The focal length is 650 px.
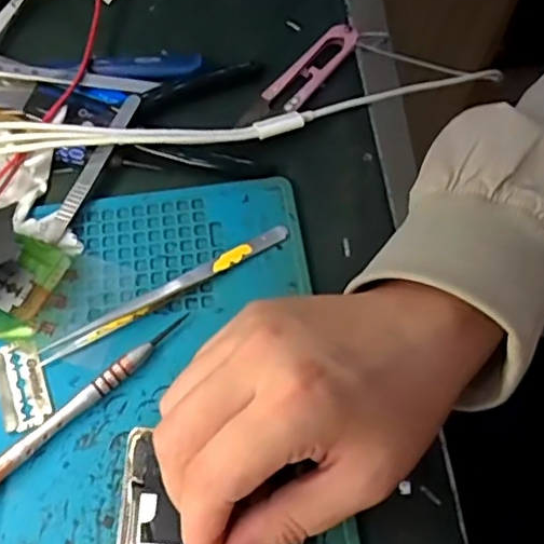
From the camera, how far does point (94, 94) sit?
0.37m

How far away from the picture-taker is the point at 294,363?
0.742 feet

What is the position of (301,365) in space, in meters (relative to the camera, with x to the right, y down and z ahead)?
(0.010, 0.032, 0.225)

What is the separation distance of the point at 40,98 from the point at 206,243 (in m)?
0.14

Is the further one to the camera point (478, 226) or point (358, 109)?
point (358, 109)

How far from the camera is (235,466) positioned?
8.69 inches

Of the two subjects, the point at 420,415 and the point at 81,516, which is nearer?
the point at 420,415

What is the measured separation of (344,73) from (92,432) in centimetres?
24.6

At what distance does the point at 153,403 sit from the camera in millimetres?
296

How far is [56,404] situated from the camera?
295 mm

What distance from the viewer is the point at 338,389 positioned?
0.23m

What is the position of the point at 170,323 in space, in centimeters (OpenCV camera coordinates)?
(-4.9, 2.5, 31.0)

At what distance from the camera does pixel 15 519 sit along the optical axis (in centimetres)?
27.4

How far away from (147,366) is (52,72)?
0.18 meters

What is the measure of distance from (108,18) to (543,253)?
298 mm

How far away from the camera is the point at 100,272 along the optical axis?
32.3 cm

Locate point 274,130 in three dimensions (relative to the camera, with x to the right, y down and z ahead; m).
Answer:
(0.001, -0.078, 0.350)

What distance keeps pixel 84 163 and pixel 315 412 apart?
0.20 m

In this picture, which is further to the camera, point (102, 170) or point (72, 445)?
point (102, 170)

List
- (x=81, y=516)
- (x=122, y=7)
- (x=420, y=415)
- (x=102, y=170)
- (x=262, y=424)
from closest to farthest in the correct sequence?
1. (x=262, y=424)
2. (x=420, y=415)
3. (x=81, y=516)
4. (x=102, y=170)
5. (x=122, y=7)

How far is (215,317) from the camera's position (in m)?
0.32

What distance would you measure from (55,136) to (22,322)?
10.1 centimetres

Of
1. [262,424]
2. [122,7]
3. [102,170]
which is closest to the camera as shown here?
[262,424]
